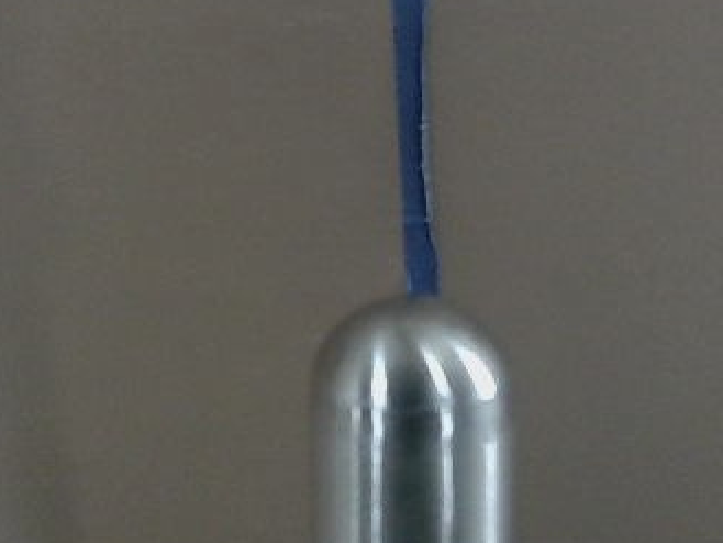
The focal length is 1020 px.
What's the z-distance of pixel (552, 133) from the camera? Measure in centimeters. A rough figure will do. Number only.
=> 27
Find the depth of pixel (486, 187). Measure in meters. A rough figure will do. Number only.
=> 0.27
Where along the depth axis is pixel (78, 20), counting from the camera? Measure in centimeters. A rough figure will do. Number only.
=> 26
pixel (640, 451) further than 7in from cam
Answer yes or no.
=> Yes
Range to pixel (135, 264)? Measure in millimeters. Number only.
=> 272
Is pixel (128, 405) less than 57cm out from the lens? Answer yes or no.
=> Yes
